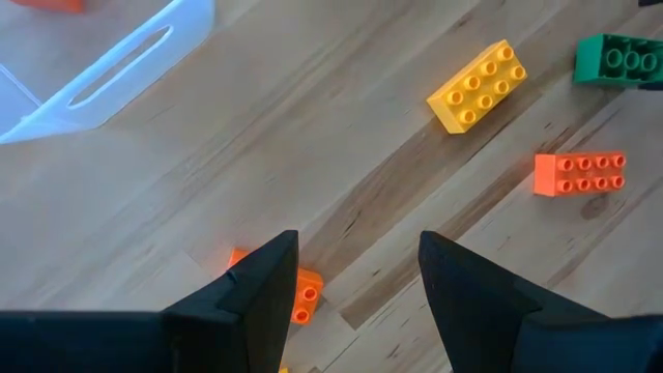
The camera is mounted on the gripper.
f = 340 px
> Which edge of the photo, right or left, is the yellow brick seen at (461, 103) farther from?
left
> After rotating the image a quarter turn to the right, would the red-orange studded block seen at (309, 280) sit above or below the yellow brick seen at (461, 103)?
above
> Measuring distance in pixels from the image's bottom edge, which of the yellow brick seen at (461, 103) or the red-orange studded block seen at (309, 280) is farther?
the yellow brick
